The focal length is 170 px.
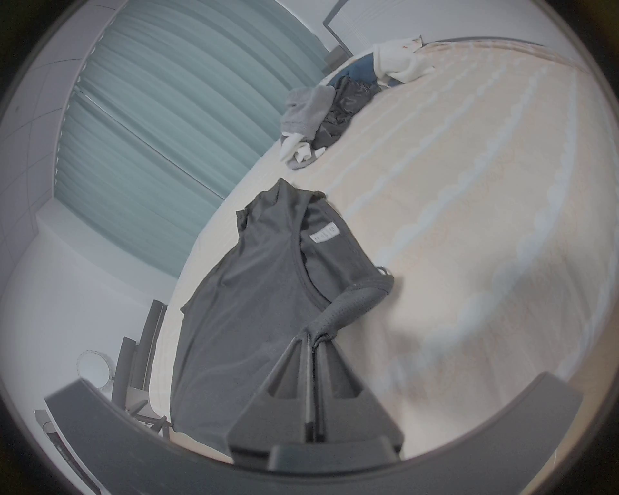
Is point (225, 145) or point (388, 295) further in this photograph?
point (225, 145)

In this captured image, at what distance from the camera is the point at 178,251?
6.143 feet

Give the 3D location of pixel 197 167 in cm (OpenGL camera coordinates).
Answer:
(-105.5, 75.3, -130.1)

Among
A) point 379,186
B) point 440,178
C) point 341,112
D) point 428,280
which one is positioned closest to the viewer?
point 428,280

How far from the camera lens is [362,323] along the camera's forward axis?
11.7 cm

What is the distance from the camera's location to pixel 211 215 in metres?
1.650

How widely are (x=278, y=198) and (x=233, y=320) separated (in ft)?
0.780

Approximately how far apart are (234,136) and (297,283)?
1.579 m

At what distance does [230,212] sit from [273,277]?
64.2 centimetres

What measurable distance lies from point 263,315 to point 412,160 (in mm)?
259

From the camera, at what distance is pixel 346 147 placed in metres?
0.284

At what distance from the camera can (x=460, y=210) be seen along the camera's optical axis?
10.2 centimetres

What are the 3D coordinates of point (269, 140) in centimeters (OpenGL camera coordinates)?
(-35.7, 94.8, -131.7)

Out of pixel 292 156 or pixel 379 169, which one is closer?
pixel 379 169

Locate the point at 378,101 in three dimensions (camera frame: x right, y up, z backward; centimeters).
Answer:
(16.6, 35.0, -30.5)

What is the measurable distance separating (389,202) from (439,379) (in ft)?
0.504

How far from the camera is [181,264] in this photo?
2.024m

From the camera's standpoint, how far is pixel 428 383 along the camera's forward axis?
0.068m

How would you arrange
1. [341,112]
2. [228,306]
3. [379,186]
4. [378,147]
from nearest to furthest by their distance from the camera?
[379,186] → [378,147] → [228,306] → [341,112]

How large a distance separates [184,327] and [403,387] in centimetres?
54.8

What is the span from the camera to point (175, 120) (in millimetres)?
966

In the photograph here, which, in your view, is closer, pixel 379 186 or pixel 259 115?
pixel 379 186

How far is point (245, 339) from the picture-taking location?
19.4cm
